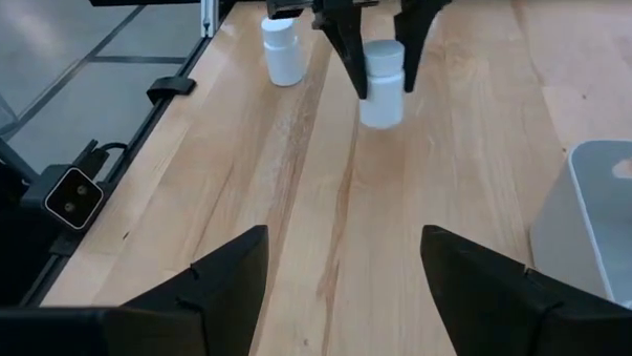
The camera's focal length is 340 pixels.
depth of the small white pill bottle at (382, 84)
Round it.
=> 29cm
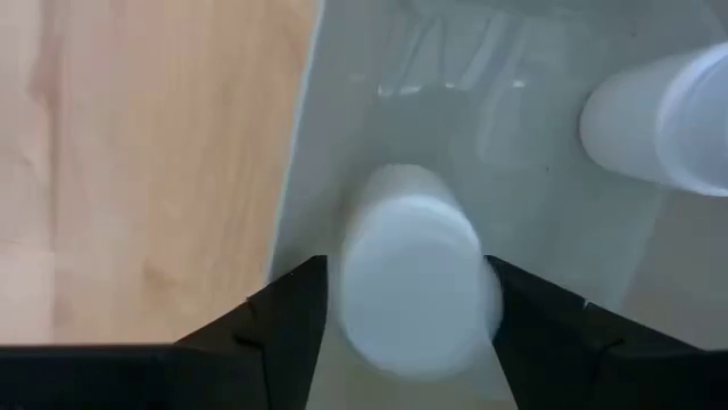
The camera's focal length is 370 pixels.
depth of the point at (698, 317)
Round it.
=> 16cm
